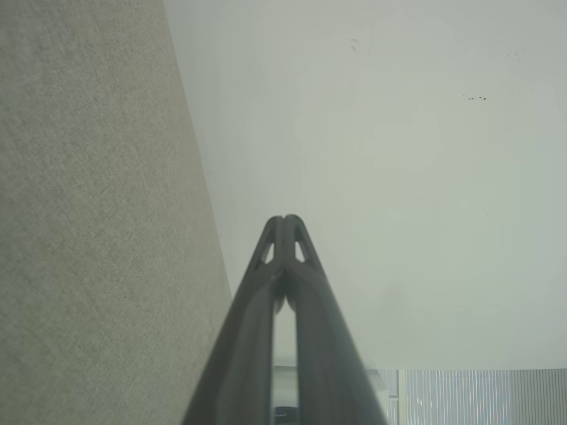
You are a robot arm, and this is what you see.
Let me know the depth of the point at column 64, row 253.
approximately 0.169m

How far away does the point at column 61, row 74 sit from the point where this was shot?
approximately 0.161m

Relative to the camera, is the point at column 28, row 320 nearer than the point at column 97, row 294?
yes

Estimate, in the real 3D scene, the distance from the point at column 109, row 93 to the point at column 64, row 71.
approximately 0.039m

